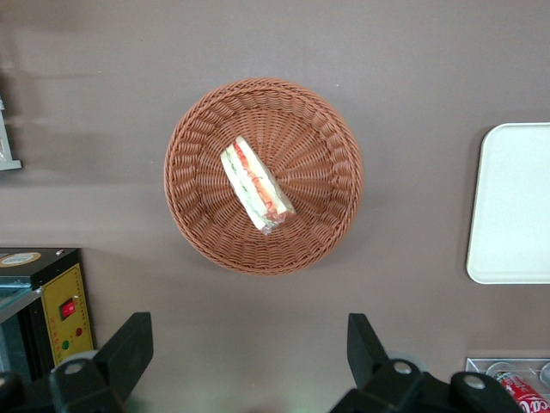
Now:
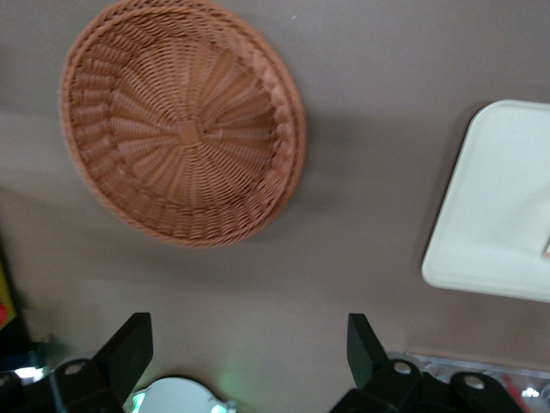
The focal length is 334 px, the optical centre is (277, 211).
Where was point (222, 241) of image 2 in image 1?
[299, 266]
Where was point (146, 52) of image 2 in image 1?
[227, 122]
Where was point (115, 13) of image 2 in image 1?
[213, 96]
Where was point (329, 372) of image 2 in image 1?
hidden
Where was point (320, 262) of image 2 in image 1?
[378, 279]
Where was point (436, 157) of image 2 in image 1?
[461, 173]
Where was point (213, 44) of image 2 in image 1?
[279, 110]
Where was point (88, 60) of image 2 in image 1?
[188, 132]
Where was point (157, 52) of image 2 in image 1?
[236, 121]
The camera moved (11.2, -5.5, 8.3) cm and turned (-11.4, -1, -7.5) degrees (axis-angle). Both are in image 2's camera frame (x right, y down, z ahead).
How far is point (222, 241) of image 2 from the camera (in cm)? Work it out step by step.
In image 1: (299, 266)
Lens distortion: small
Corrected for the turn = (299, 266) rotated by (11.4, 1, 7.5) degrees = (302, 202)
Disparity in x = 302 - 222 = 80 px
Pixels from centre = 302 - 277 = 25 px
Depth = (focal length · move right - pixels from centre · move ahead) / disparity = (334 · 11.2 - 25 · 8.3) / 80 = (3740.8 - 207.5) / 80 = 3533.3 / 80 = 44.2 cm
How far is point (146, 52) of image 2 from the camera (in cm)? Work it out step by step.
In image 1: (227, 122)
Lens distortion: small
Corrected for the turn = (227, 122) rotated by (11.4, 1, 7.5) degrees = (247, 40)
Disparity in x = 247 - 146 = 101 px
Pixels from centre = 247 - 277 = -30 px
Depth = (focal length · move right - pixels from centre · move ahead) / disparity = (334 · 11.2 - (-30) · 8.3) / 101 = (3740.8 - (-249)) / 101 = 3989.8 / 101 = 39.5 cm
